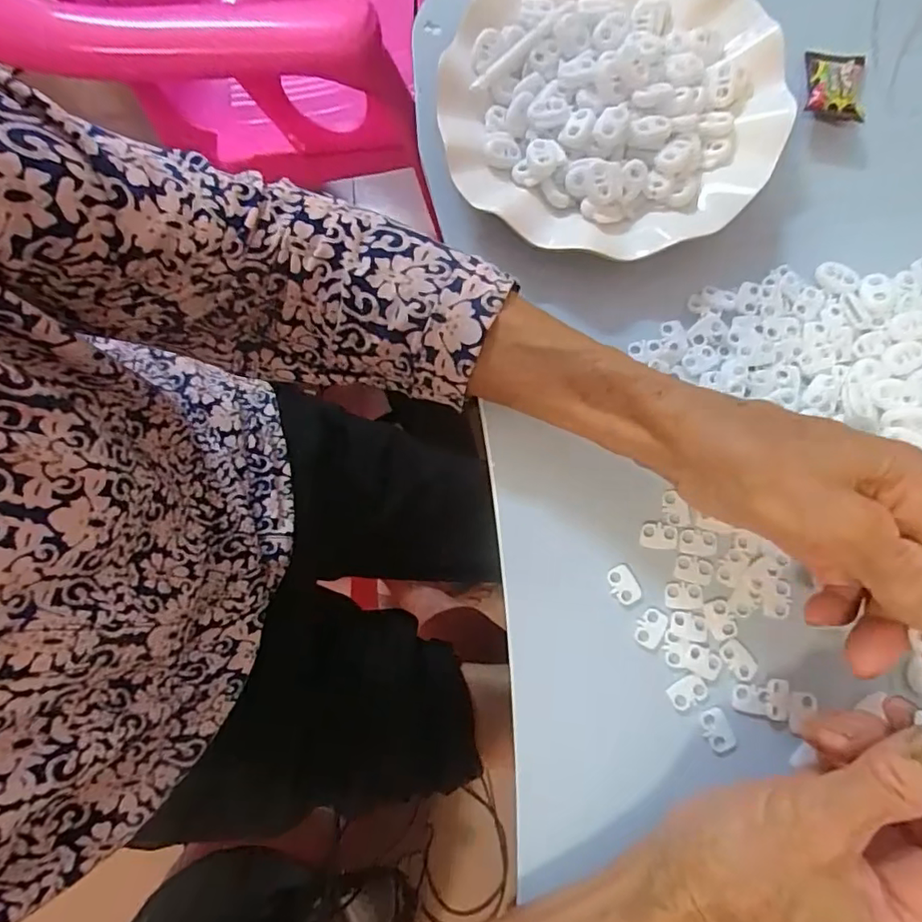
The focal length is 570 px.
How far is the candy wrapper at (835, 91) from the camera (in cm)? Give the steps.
Opposite edges: (835, 54), (835, 121)
Physical size ≈ 3.7 cm
Size in the image = 121 - 54 = 67 px
Distance = focal length · physical size / size in the image = 570 · 3.7 / 67 = 31.5 cm
